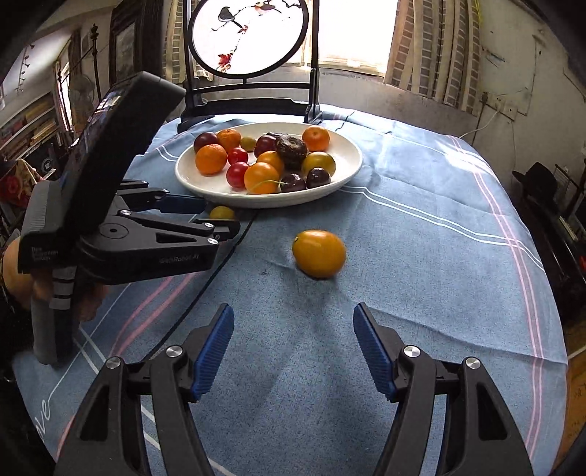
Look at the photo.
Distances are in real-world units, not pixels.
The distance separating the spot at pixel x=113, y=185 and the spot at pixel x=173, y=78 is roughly 1.335 m.
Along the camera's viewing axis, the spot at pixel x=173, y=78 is 0.845 m out.
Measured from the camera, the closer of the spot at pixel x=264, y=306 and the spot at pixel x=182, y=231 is the spot at pixel x=182, y=231.
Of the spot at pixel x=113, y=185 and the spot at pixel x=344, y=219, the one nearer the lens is the spot at pixel x=113, y=185.
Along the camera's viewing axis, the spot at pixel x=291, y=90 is 0.995 m out.
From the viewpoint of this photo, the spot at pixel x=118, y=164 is 0.073 m away.
